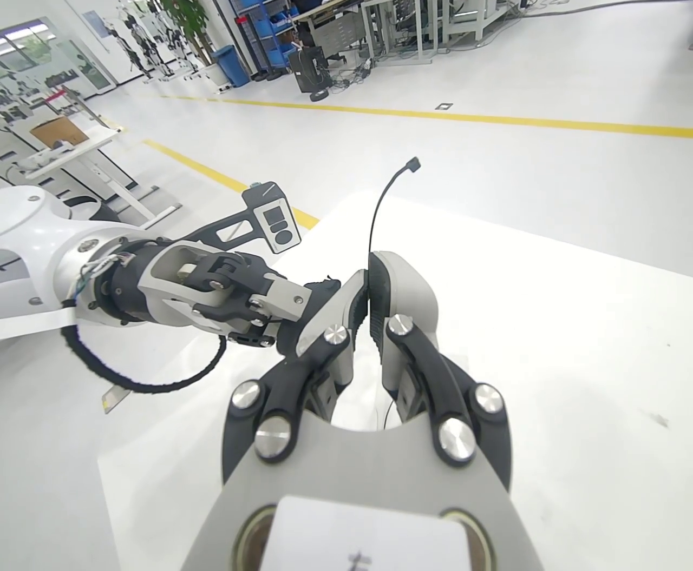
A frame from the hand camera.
The spot at (420, 221) lies at roughly 45.0 cm from the camera.
The actual distance between the spot at (377, 74) and the spot at (420, 221) is close to 370.3 cm.
Looking through the camera, the spot at (377, 74) is about 319.7 cm away.
Straight-line distance, the spot at (417, 224) to the spot at (520, 307): 21.7 cm.
The spot at (141, 420) appears at a camera distance of 33.5 cm.
The depth at the spot at (625, 74) is 179.5 cm.
